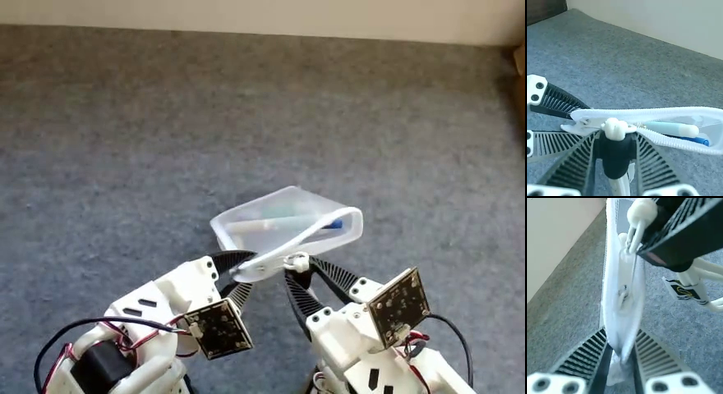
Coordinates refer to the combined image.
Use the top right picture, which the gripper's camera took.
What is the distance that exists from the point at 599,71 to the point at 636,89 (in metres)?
0.113

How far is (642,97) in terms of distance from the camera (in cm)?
39.1

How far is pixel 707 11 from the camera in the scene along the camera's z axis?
1.487 ft

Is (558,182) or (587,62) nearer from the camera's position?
(558,182)

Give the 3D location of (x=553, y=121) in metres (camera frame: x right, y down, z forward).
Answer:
(-0.133, 0.044, 0.347)

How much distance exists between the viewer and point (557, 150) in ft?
0.472

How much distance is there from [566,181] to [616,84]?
34.8 cm

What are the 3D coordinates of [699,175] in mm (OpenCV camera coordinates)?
(110, 113, 268)

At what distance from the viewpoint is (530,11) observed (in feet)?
2.276

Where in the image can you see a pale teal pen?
[673,128]

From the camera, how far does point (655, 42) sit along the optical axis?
22.22 inches

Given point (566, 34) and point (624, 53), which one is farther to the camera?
point (566, 34)

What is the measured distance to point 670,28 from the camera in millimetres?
540

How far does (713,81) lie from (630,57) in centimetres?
22.0

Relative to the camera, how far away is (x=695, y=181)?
262mm

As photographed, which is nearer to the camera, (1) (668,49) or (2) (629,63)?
(2) (629,63)

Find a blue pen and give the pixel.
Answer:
(694, 141)

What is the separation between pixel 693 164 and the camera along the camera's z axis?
11.06 inches
